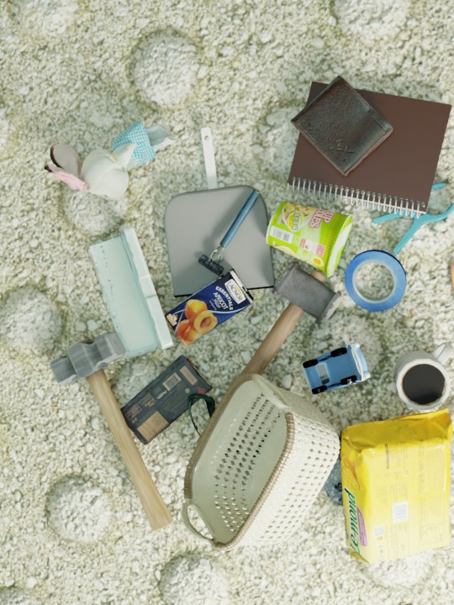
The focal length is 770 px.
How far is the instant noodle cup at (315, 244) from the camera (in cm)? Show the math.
Opposite edges: (270, 220), (344, 248)
True size parallel to the image plane ~ 11.9 cm
Size in the image = sqrt((344 - 270)**2 + (248 - 220)**2) = 79 px
Depth = focal length * true size / size in the image = 770 * 11.9 / 79 = 116.0 cm
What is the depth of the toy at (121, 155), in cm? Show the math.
Opposite edges: (51, 175), (174, 138)
True size parallel to the image plane ~ 20.3 cm
Size in the image = sqrt((174 - 51)**2 + (175 - 138)**2) = 128 px
Depth = focal length * true size / size in the image = 770 * 20.3 / 128 = 122.1 cm
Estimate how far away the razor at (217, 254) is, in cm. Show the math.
Opposite edges: (260, 194), (203, 266)
True size parallel to the image plane ~ 14.2 cm
Size in the image = sqrt((260 - 203)**2 + (266 - 194)**2) = 92 px
Depth = focal length * true size / size in the image = 770 * 14.2 / 92 = 118.8 cm
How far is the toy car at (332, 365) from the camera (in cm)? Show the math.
Opposite edges: (306, 379), (365, 359)
True size parallel to the image plane ~ 9.3 cm
Size in the image = sqrt((365 - 306)**2 + (379 - 359)**2) = 62 px
Depth = focal length * true size / size in the image = 770 * 9.3 / 62 = 115.5 cm
